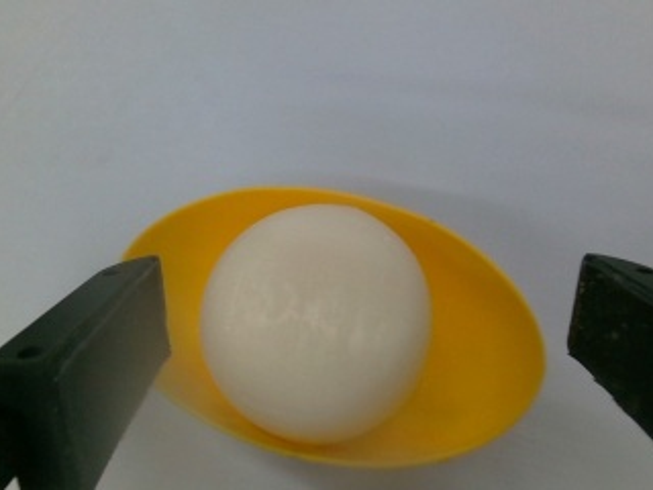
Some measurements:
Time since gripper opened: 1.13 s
Is distance camera to the spot at pixel (117, 231) smaller than 40 cm? Reply YES or NO.

YES

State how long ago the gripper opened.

1.13 s ago

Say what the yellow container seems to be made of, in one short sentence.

It seems to be made of smooth plastic.

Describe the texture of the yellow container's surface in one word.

Smooth

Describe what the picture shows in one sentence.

A round white object sits in a yellow oval container on a pale surface, between two dark gripper fingers.

